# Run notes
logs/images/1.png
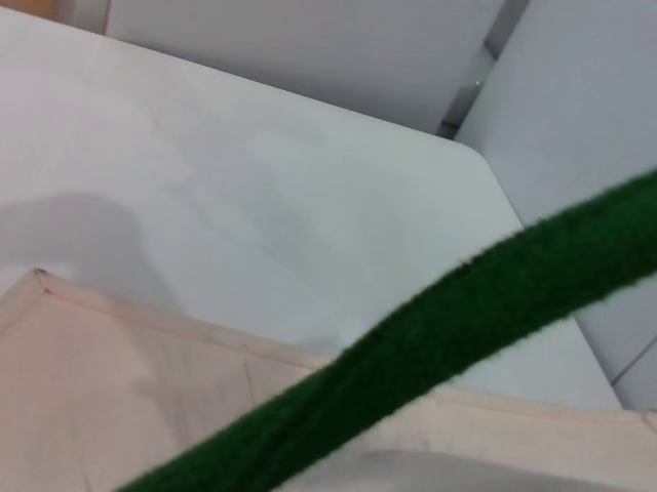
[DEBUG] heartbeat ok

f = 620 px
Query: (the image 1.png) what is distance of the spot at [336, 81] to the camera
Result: 66.2 cm.
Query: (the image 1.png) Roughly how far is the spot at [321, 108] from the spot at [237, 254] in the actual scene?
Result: 26.3 cm.
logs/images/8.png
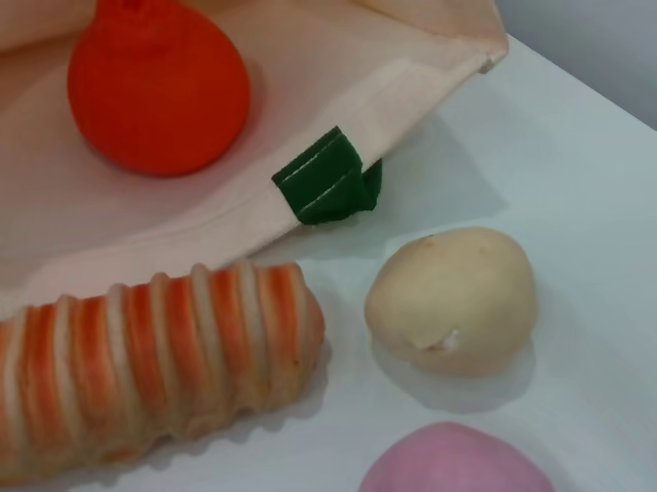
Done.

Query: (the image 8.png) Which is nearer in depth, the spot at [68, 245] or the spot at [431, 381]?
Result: The spot at [431, 381].
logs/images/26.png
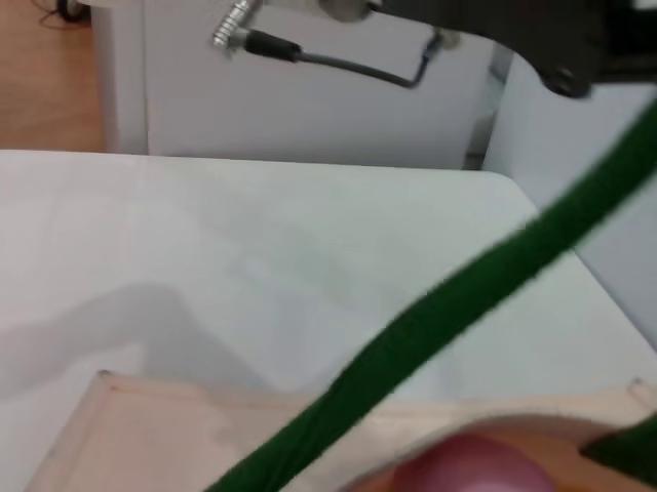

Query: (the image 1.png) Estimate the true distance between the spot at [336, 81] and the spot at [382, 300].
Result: 32.5 cm.
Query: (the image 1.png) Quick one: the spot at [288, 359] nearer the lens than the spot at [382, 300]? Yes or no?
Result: Yes.
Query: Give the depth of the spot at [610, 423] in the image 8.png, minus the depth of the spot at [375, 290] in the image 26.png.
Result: -27.6 cm.
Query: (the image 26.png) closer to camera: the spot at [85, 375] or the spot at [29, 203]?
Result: The spot at [85, 375].
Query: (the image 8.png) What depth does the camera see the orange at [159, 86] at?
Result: 27.7 cm.
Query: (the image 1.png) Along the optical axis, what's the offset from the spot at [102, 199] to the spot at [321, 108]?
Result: 22.2 cm.
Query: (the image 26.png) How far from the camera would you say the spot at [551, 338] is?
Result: 47.0 cm.
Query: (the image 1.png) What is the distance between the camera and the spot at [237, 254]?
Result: 40.3 cm.
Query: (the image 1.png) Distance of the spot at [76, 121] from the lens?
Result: 45.1 cm.
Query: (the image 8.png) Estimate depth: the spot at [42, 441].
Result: 19.6 cm.
